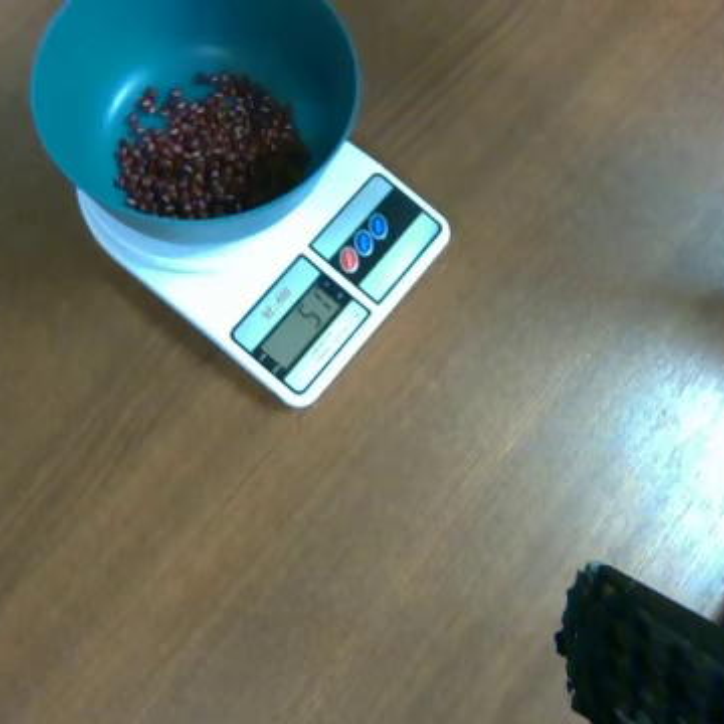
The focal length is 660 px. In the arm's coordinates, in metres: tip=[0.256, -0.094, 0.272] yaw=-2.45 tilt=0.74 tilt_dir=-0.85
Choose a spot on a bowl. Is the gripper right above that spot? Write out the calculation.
Bowl: at (125, 47)
Where the gripper would land: (285, 567)
Error right in the picture ≈ -0.093 m
Error up in the picture ≈ 0.292 m
Picture right, in the arm's axes = (cos(yaw), sin(yaw)) = (cos(-2.45), sin(-2.45)) = (-0.770, -0.638)
Picture up, in the arm's axes = (-sin(yaw), cos(yaw)) = (0.638, -0.770)
Move = error right · picture right + error up · picture up = -0.093 · (-0.770, -0.638) + 0.292 · (0.638, -0.770) = (0.258, -0.166) m
Target = tip + move = (0.256, -0.094) + (0.258, -0.166) = (0.514, -0.260) m
Distance to move = √(0.258² + (-0.166)²) = 0.307 m
Lined up (within 0.02 m)? 0.307 ≥ 0.02, so no
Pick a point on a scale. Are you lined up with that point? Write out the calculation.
Scale: at (292, 292)
Where the gripper would land: (285, 567)
Error right in the picture ≈ 0.004 m
Error up in the picture ≈ 0.157 m
Picture right, in the arm's axes = (cos(yaw), sin(yaw)) = (cos(-2.45), sin(-2.45)) = (-0.770, -0.638)
Picture up, in the arm's axes = (-sin(yaw), cos(yaw)) = (0.638, -0.770)
Move = error right · picture right + error up · picture up = 0.004 · (-0.770, -0.638) + 0.157 · (0.638, -0.770) = (0.097, -0.123) m
Target = tip + move = (0.256, -0.094) + (0.097, -0.123) = (0.353, -0.217) m
Distance to move = √(0.097² + (-0.123)²) = 0.157 m
Lined up (within 0.02 m)? 0.157 ≥ 0.02, so no
